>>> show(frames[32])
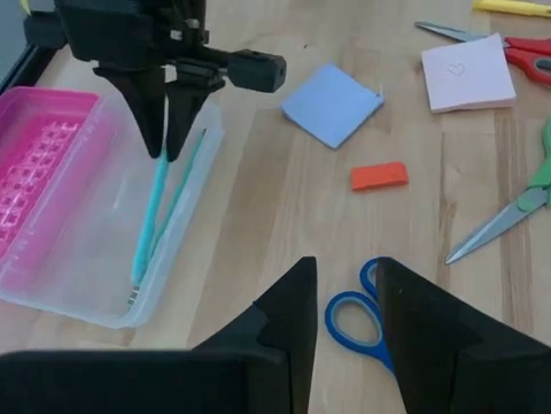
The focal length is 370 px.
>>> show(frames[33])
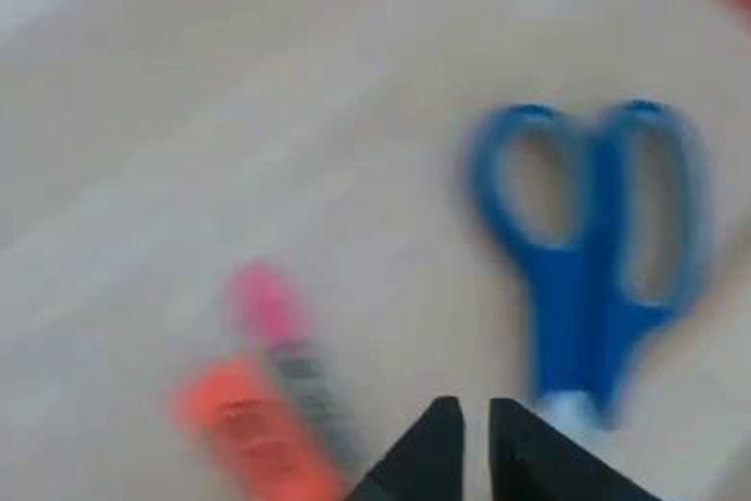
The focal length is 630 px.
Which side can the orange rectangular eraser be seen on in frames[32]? Right
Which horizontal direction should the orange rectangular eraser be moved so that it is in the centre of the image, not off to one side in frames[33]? Right
